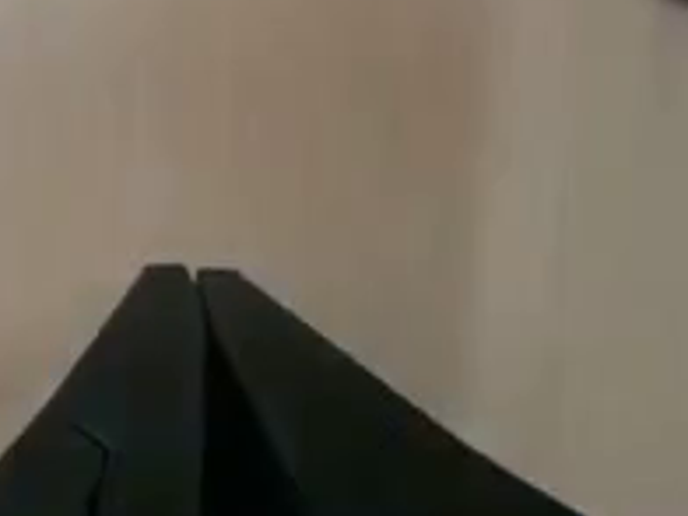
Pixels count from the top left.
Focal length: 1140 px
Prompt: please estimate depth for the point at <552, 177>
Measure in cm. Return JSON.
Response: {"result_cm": 20.0}

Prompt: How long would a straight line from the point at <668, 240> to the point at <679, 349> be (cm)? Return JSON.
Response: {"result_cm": 1.9}

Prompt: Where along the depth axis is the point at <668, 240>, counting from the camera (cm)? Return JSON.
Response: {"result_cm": 20.5}

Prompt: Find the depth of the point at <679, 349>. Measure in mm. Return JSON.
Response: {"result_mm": 211}

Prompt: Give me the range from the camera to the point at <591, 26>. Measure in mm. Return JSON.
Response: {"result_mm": 193}

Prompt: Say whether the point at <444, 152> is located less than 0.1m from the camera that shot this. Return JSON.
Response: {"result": false}

